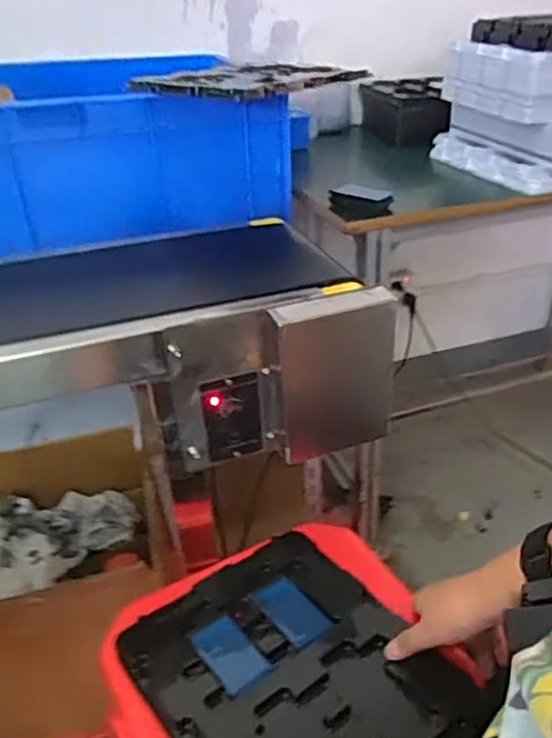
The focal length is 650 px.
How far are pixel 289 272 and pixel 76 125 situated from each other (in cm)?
31.6

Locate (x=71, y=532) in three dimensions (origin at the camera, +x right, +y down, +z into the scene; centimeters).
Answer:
(-32.9, 26.6, 105.7)

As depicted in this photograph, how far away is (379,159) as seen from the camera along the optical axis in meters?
1.27

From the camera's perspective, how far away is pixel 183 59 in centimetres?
128.3

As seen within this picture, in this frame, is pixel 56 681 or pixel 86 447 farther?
pixel 86 447

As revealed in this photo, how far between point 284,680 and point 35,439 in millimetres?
640

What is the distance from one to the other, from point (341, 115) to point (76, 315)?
2.820 ft

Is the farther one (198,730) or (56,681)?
(56,681)

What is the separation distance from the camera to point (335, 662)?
0.56 meters

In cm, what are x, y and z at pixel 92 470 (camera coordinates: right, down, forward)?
(-31.1, 17.5, 111.8)

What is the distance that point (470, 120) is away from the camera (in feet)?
3.72

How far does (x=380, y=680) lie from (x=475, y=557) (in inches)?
32.89

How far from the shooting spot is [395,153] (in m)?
1.27

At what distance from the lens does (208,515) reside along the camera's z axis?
30.33 inches

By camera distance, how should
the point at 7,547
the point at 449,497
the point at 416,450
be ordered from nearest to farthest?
the point at 7,547
the point at 449,497
the point at 416,450

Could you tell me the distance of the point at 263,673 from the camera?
547 mm

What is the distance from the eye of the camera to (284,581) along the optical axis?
64.3 centimetres

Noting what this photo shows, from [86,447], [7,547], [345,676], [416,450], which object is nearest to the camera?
[345,676]

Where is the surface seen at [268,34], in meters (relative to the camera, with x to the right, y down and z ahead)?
(-0.010, -0.645, 1.310)

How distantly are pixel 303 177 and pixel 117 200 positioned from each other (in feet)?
1.41

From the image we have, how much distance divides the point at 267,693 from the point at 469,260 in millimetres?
1424

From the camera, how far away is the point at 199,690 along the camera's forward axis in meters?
0.54

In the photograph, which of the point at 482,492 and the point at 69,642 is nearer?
the point at 69,642
